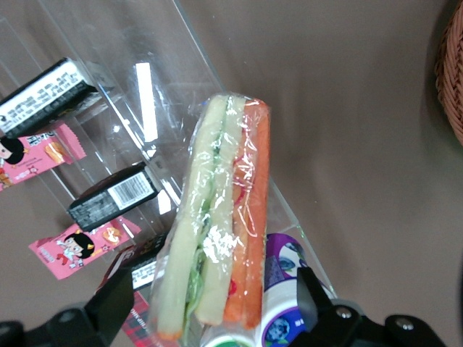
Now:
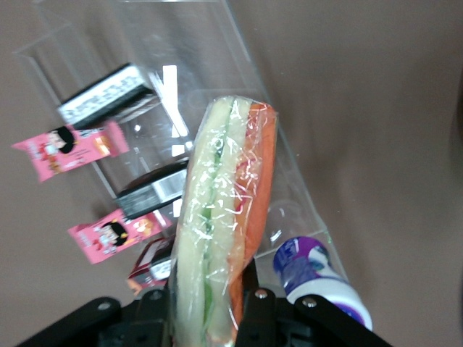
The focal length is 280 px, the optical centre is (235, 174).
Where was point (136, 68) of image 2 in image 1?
[74, 64]
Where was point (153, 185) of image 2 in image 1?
[108, 191]
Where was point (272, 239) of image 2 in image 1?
hidden
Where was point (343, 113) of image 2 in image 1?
[312, 100]
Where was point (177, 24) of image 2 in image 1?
[128, 15]
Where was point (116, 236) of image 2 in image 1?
[80, 248]
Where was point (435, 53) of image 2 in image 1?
[399, 34]
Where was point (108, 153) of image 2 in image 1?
[62, 160]
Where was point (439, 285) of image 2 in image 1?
[419, 266]
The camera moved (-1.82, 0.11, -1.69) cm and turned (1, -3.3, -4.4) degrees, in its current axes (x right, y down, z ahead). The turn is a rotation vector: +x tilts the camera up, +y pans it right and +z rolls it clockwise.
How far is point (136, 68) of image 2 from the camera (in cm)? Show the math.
In image 1: (74, 64)
Lens distortion: small
Corrected for the turn = (74, 64) rotated by (-1, 3.3, 4.4) degrees = (104, 62)
Shift in x = 104 - 136 = -32 px
Pixels from centre = 104 - 235 = -131 px
Depth = (focal length * move right - pixels from centre * move ahead) / shift = (280 * (-1.82) - (-131) * (-1.69)) / (-32) = (-509.6 - 221.39) / (-32) = -730.99 / (-32) = 22.8 cm
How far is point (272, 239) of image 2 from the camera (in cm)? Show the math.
In image 1: hidden, so can't triangulate
Estimated depth ≈ 40.8 cm
